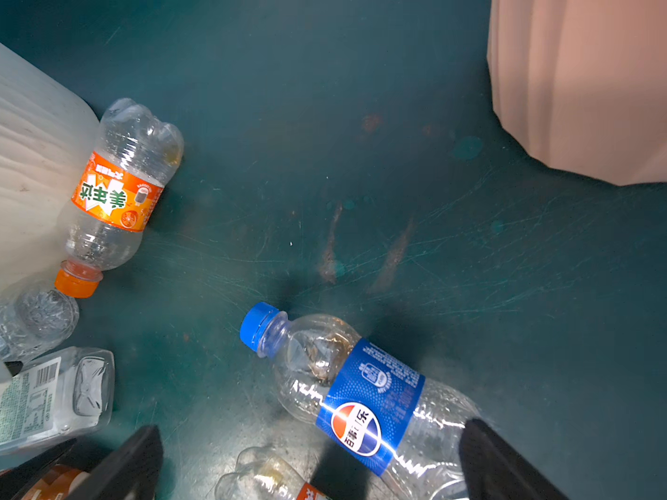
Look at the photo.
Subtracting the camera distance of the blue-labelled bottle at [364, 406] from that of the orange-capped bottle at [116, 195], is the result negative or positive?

Positive

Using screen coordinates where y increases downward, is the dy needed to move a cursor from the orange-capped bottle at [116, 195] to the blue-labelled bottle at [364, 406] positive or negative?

Positive

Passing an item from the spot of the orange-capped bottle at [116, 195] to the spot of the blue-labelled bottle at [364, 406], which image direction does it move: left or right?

Right

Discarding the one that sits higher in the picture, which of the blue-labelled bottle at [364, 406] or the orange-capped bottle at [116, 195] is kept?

The blue-labelled bottle

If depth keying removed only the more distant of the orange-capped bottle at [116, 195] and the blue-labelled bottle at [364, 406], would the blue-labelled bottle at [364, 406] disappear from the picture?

No

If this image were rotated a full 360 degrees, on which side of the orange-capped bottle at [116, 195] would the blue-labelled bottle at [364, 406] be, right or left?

Right

